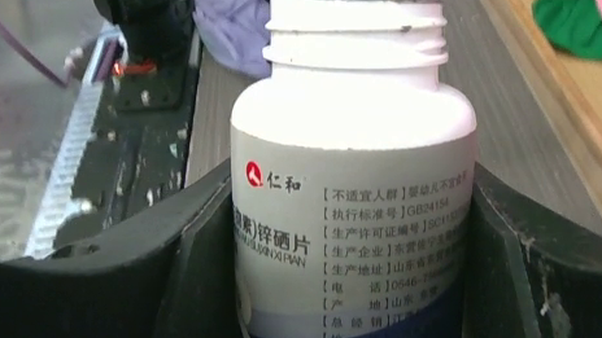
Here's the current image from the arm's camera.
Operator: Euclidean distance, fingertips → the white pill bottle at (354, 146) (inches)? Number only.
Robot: 2.5
